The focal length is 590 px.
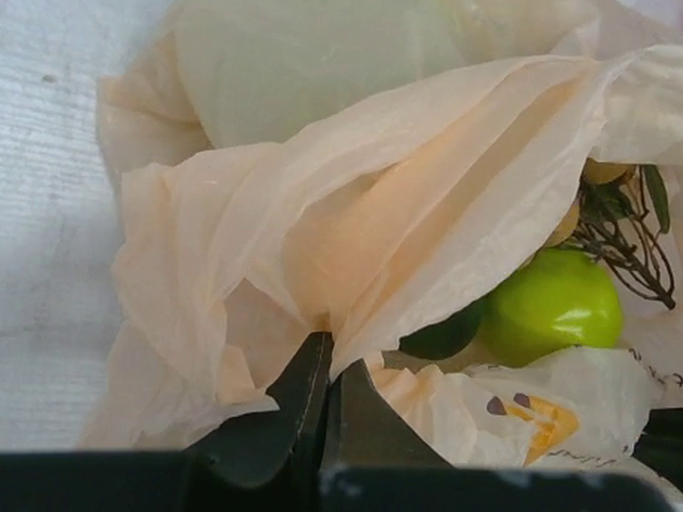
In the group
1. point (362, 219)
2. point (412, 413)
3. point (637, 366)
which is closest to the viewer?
point (362, 219)

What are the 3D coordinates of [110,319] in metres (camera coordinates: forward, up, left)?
(0.236, -0.026, 0.093)

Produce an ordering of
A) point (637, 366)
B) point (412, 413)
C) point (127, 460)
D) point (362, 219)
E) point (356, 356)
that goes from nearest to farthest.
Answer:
point (127, 460) → point (356, 356) → point (362, 219) → point (412, 413) → point (637, 366)

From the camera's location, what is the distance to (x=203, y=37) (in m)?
0.222

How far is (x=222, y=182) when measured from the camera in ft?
0.508

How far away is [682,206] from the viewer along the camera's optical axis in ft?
0.931

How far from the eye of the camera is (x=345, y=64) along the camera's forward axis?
22.0cm

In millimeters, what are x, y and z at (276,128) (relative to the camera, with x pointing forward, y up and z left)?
(219, 47, 24)

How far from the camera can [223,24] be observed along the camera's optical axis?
223mm

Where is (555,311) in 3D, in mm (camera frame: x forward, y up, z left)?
(284, -28, -105)

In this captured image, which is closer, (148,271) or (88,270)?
(148,271)

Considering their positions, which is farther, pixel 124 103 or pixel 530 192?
pixel 124 103

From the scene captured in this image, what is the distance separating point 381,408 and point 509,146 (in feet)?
0.275

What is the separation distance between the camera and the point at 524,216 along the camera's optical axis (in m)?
0.142

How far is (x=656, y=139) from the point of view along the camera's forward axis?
0.575 feet

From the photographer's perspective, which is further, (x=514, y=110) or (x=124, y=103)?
(x=124, y=103)

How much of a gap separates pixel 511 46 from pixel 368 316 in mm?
146

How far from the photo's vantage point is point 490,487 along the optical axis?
3.1cm

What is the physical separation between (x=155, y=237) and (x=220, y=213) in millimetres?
27

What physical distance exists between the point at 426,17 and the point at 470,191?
111mm

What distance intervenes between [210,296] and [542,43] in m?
0.169

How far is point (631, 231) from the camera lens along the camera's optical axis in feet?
1.007
